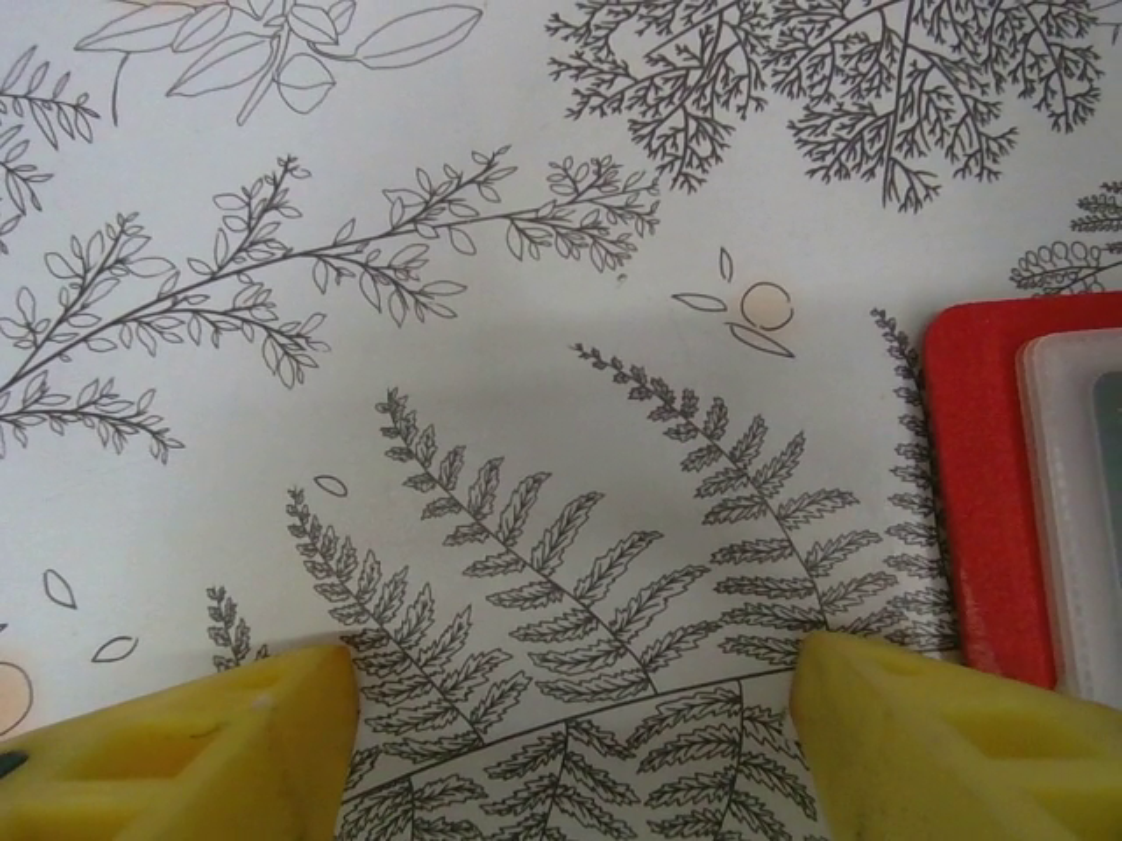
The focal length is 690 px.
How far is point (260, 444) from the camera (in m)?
0.100
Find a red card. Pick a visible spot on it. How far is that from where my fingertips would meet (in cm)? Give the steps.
Where the fingertips would meet: pixel (580, 671), depth ≈ 9.4 cm
Red card: pixel (972, 342), depth ≈ 9.4 cm
Forward = object depth - fingertip depth = 9.4 - 9.4 = 0.0 cm
Right of the fingertips ≈ 5.4 cm
Down from the fingertips ≈ -4.5 cm
Straight-line distance = sqrt(forward^2 + right^2 + down^2) = sqrt(0.0^2 + 5.4^2 + (-4.5)^2) = 7.0 cm
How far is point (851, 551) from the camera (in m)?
0.095
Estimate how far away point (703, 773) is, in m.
0.093
